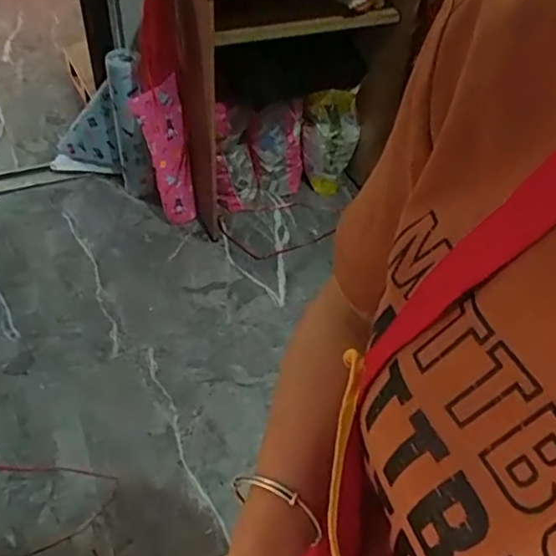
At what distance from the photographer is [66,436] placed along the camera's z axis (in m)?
1.450

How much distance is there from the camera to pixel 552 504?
171mm

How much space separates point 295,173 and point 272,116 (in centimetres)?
25.4

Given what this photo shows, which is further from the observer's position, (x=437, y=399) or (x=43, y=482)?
(x=43, y=482)

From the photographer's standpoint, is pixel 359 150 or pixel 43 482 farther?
pixel 359 150

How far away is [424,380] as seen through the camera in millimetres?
203

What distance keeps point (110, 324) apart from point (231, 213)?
59.6 cm

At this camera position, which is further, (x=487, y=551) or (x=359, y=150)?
(x=359, y=150)

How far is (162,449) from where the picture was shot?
1451 mm

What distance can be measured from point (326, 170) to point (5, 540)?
1515 millimetres

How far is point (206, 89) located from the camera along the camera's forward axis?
169.9 cm

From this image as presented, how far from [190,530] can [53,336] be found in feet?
2.320

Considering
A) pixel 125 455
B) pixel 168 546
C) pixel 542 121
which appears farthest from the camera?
pixel 125 455

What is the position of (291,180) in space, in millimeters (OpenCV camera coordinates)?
(49, -355, 2117)

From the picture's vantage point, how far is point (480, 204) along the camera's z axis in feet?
0.703

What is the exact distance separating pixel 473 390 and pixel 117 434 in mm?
1407

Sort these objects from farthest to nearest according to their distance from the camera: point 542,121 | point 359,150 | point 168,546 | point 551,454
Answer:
point 359,150
point 168,546
point 542,121
point 551,454

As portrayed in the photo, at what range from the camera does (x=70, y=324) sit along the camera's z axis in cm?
168.8

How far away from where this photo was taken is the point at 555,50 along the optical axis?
0.194 meters

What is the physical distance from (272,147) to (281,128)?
7.5 cm

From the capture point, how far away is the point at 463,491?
0.613 feet

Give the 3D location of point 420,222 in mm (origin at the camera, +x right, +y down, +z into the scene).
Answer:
(58, -22, 237)

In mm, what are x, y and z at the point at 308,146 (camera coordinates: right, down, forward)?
(109, -464, 2064)
